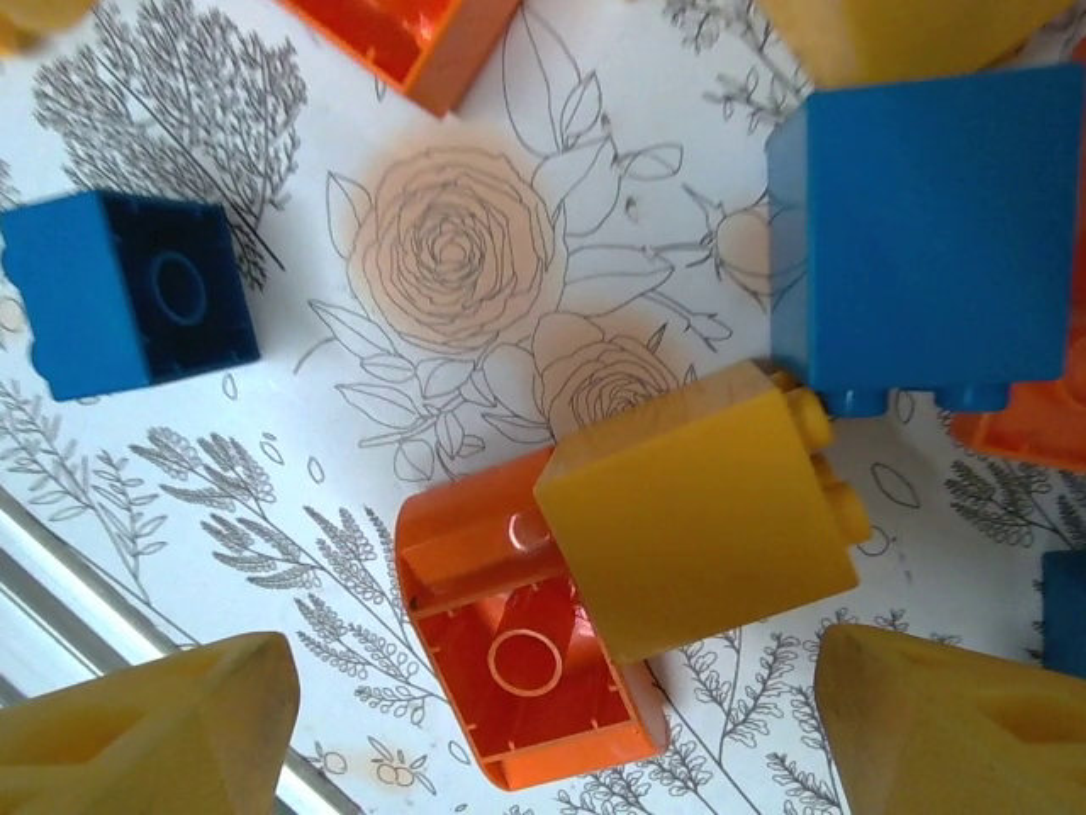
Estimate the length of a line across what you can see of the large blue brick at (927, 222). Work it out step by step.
Real size ≈ 4.0 cm
Opposite edges: (924, 82), (932, 391)
Apparent size = √((932 − 924)² + (391 − 82)²) = 309 px
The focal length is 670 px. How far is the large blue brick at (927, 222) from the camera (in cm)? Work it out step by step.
Distance from the camera = focal length × real size / apparent size = 670 × 4.0 / 309 = 8.7 cm
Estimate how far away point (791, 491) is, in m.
0.093
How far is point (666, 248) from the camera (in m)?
0.119
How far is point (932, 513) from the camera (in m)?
0.120
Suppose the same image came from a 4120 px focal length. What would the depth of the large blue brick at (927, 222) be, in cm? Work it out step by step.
Distance from the camera = focal length × real size / apparent size = 4120 × 4.0 / 309 = 53.3 cm
